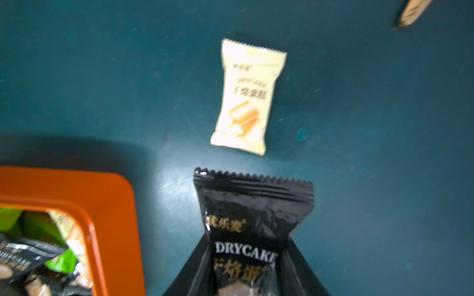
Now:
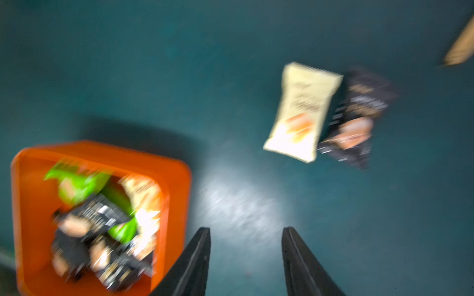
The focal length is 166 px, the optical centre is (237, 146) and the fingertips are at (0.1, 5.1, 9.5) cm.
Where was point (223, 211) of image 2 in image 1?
[180, 217]
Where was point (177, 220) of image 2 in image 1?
[121, 241]
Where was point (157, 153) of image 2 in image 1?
[86, 167]
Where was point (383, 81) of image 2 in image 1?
[330, 54]
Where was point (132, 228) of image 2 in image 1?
[71, 257]
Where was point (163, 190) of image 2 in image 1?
[80, 221]
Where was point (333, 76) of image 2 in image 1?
[276, 54]
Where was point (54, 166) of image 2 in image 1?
out of view
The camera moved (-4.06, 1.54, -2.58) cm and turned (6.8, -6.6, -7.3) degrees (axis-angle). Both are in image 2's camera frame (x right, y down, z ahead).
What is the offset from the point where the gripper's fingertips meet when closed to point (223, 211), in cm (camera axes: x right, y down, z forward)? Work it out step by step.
In image 1: (180, 217)
Lens distortion: small
Without the rotation = (180, 217) rotated by (-6.8, 6.6, 7.3) degrees = (188, 232)
Disparity in x = 188 − 223 = -35 px
Pixels from centre = 188 − 237 = -49 px
Depth = (focal length × move right − pixels from centre × move ahead) / disparity = (166 × (-4.06) − (-49) × (-2.58)) / (-35) = (-673.96 − 126.42) / (-35) = -800.38 / (-35) = 22.9 cm
Right of the camera ≈ -2.0 cm
Down from the camera ≈ 8.3 cm
Offset = (right, down, depth) − fingertips = (-2.0, 8.3, 22.9) − (0.1, 5.1, 9.5) = (-2.1, 3.2, 13.4) cm
Between the fingers? no
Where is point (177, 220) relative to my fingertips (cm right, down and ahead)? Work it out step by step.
In image 1: (121, 241)
Lens distortion: small
Without the rotation = (121, 241) rotated by (-6.8, 6.6, 7.3) degrees = (129, 246)
Disparity in x = 129 − 177 = -48 px
Pixels from centre = 129 − 237 = -108 px
Depth = (focal length × move right − pixels from centre × move ahead) / disparity = (166 × (-4.06) − (-108) × (-2.58)) / (-48) = (-673.96 − 278.64) / (-48) = -952.6 / (-48) = 19.8 cm
Right of the camera ≈ -7.2 cm
Down from the camera ≈ 8.2 cm
Offset = (right, down, depth) − fingertips = (-7.2, 8.2, 19.8) − (0.1, 5.1, 9.5) = (-7.3, 3.1, 10.3) cm
Between the fingers? no
